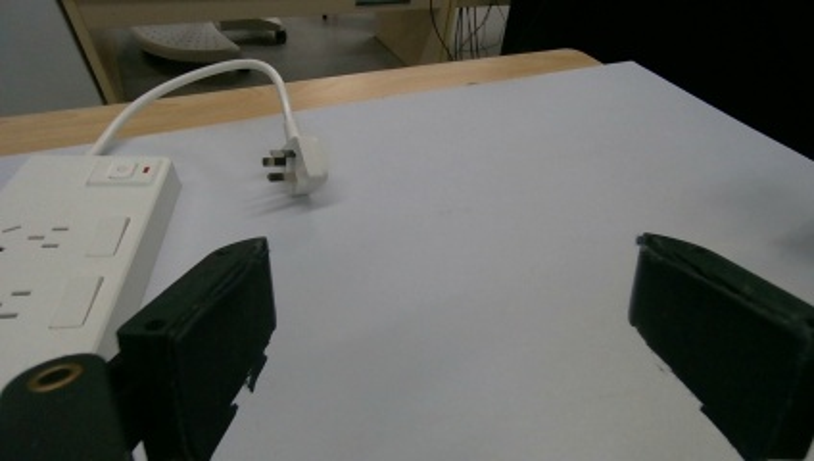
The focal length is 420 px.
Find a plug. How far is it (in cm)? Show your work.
Position in the image: (300, 158)
Endpoints: (276, 182), (323, 150)
Size in pixels = √((323 - 276)² + (182 - 150)²) = 57 px
True size ≈ 4.0 cm
Depth = focal length × true size / size in pixels = 420 × 4.0 / 57 = 29.5 cm
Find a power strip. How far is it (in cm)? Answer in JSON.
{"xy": [85, 206], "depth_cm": 24.7}
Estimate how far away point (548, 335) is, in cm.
25.4
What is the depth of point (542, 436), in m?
0.211
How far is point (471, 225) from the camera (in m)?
0.315
